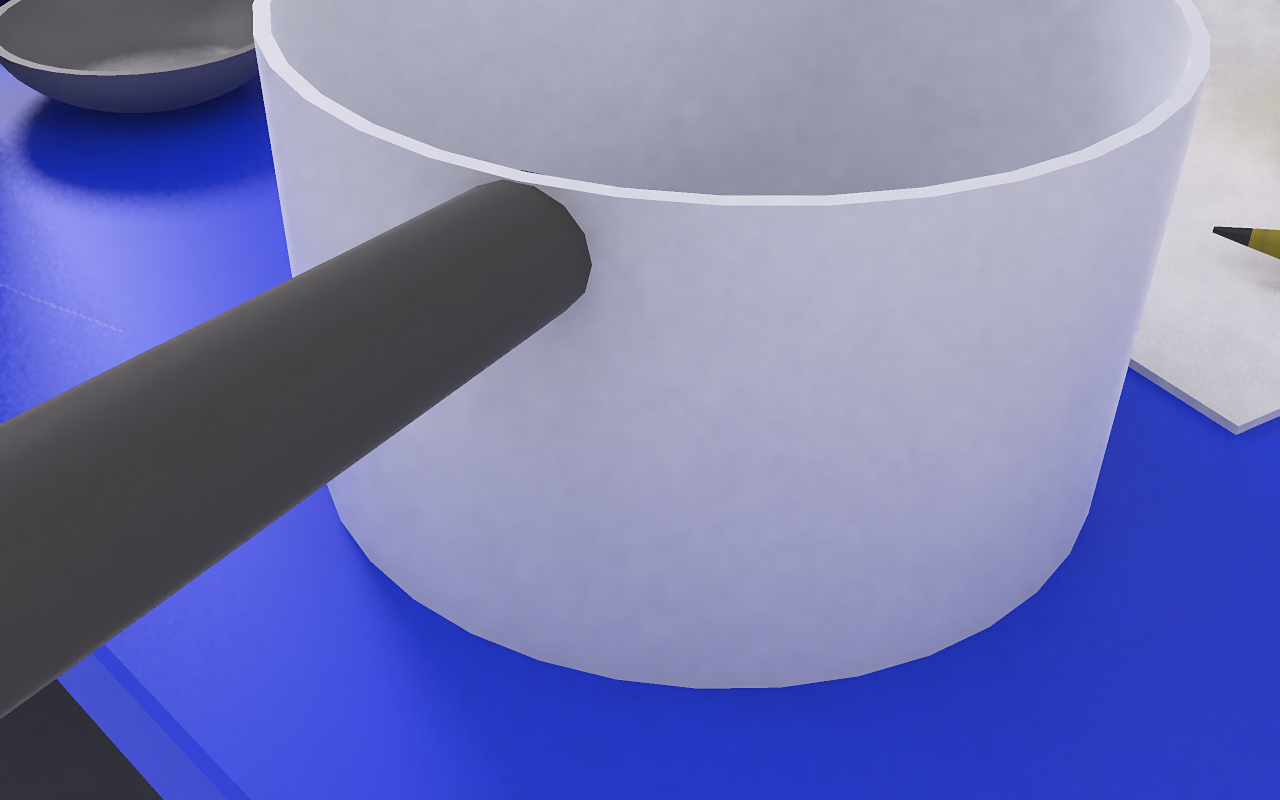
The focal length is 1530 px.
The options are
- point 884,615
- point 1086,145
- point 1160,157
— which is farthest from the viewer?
point 1086,145

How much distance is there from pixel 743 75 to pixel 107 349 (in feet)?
0.54

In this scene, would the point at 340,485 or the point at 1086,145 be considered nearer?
the point at 340,485

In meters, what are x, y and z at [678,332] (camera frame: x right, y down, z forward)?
(0.006, -0.010, 0.223)

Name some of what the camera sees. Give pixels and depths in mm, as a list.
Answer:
- pot (687, 346): 224 mm

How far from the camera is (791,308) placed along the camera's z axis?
22.0 cm

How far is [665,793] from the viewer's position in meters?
0.25

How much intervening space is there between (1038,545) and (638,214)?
0.363ft

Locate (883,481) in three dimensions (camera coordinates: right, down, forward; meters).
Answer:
(0.039, 0.013, 0.243)

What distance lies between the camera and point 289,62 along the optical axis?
286mm

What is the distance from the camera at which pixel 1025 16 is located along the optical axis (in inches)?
12.95

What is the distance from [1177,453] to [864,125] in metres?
0.11

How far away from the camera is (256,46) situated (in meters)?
0.26

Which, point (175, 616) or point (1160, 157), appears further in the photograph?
point (175, 616)

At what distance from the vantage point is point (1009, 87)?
339 mm

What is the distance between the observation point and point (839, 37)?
362 mm

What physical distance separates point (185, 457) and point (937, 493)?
0.14 meters

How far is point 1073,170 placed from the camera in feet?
0.73
